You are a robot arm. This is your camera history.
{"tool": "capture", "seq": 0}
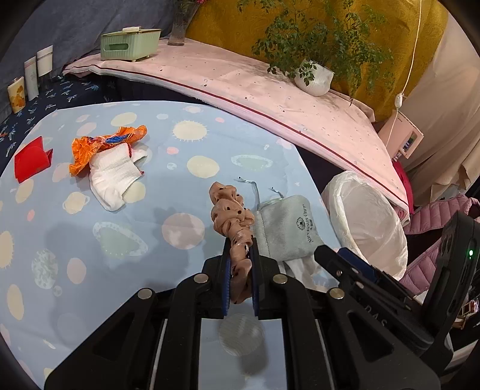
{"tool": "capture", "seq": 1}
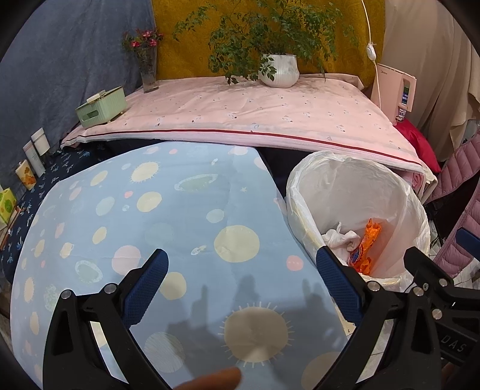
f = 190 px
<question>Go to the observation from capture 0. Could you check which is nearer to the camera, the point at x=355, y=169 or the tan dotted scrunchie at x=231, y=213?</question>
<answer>the tan dotted scrunchie at x=231, y=213</answer>
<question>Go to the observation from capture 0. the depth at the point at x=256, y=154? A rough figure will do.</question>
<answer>approximately 319 mm</answer>
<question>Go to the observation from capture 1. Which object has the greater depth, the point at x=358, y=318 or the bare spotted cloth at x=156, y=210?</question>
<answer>the bare spotted cloth at x=156, y=210</answer>
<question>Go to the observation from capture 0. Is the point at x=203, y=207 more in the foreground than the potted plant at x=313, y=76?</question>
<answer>yep</answer>
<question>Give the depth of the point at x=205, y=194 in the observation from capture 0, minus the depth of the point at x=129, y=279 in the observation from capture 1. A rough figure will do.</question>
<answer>171 mm</answer>
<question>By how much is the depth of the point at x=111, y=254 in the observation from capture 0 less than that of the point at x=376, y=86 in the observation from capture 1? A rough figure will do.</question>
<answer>342 mm</answer>
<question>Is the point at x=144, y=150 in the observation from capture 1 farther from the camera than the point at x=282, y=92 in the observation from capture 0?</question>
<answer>nope</answer>
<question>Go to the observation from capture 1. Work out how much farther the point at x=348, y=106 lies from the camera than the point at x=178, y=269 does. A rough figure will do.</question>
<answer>approximately 289 mm</answer>
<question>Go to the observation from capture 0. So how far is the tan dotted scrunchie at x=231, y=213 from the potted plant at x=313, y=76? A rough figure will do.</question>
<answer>approximately 699 mm</answer>
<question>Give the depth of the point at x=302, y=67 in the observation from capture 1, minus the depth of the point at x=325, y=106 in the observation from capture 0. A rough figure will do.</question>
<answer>133 mm</answer>
